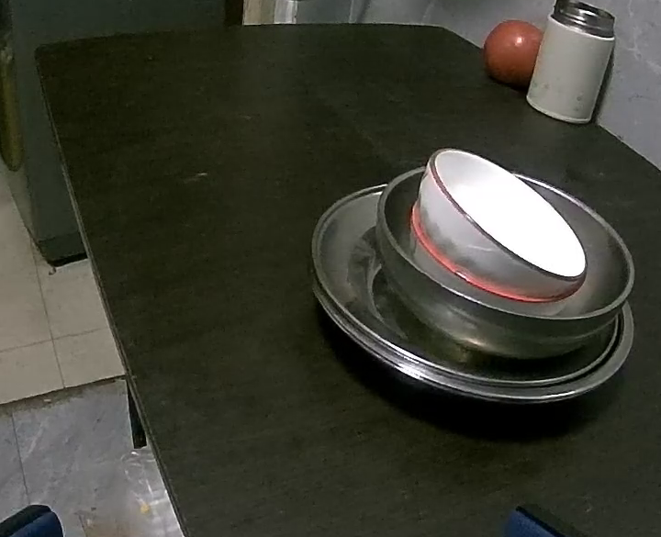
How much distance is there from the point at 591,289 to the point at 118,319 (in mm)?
226

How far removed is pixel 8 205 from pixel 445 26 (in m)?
1.32

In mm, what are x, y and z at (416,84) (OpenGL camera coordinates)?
(81, 172, -621)

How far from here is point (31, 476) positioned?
105.4cm

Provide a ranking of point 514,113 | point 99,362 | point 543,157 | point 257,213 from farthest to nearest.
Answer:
point 99,362
point 514,113
point 543,157
point 257,213

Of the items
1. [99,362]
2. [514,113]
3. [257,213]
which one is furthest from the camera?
[99,362]

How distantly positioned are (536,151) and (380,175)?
0.16 meters

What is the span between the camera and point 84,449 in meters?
1.12

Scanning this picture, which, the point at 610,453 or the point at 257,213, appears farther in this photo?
the point at 257,213

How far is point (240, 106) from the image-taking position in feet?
1.75

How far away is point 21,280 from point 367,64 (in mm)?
1104

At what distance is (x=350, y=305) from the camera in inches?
11.64

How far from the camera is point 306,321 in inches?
13.11

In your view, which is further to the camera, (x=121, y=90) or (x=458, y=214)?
(x=121, y=90)

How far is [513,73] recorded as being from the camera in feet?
2.10

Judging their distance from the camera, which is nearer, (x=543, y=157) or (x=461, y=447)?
(x=461, y=447)

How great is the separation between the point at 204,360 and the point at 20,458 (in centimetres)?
96.2

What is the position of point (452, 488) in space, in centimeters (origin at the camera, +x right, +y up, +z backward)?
(5.0, -8.7, -26.2)

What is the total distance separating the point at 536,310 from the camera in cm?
28.3

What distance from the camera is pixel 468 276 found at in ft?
0.94

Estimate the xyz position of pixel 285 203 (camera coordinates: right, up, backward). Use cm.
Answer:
(-2.8, 4.0, -42.2)

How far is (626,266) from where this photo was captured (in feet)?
1.00

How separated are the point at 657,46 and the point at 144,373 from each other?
20.20 inches
